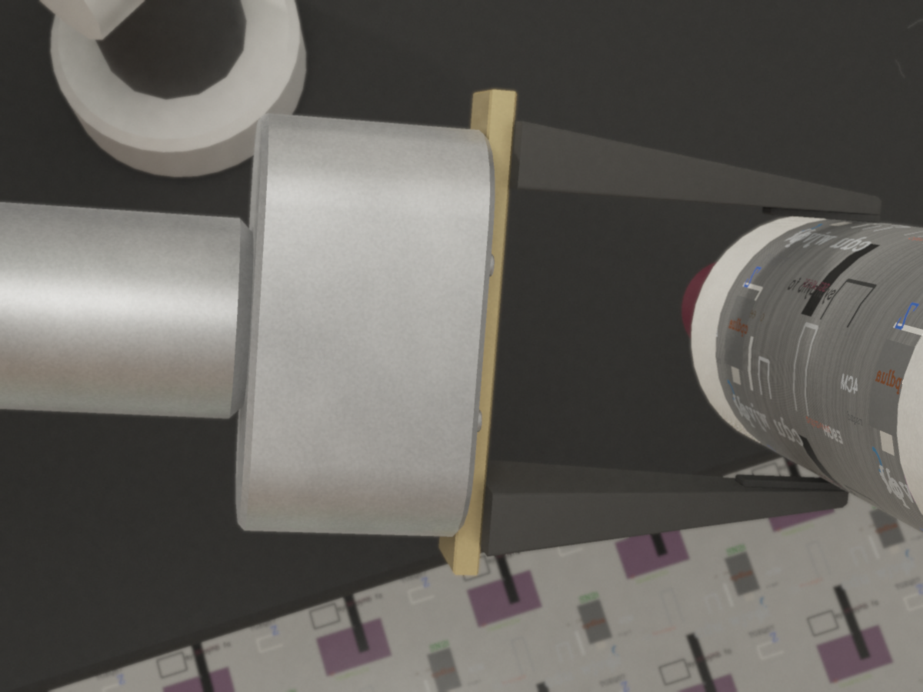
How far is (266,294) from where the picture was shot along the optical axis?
29.9 cm

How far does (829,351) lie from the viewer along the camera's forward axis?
0.987ft

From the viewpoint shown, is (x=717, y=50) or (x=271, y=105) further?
(x=717, y=50)

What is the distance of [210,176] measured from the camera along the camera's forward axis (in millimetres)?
632

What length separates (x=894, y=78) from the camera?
64.5 cm

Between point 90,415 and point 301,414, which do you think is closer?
point 301,414

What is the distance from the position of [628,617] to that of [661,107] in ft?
2.91

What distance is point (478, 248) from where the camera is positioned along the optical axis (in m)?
0.31

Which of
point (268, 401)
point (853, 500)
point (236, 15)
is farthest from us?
point (853, 500)

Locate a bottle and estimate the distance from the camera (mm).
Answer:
[821,351], 305 mm

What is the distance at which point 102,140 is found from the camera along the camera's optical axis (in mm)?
614

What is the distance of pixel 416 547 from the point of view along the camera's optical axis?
0.59 metres

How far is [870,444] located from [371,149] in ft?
0.38

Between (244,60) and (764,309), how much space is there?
1.089ft

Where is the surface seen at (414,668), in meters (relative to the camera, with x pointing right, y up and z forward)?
(-0.046, -0.316, 1.429)

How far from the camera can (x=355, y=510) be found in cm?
31.2

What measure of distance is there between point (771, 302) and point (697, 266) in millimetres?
287

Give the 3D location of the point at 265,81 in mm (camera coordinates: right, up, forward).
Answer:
(-81, 110, 605)
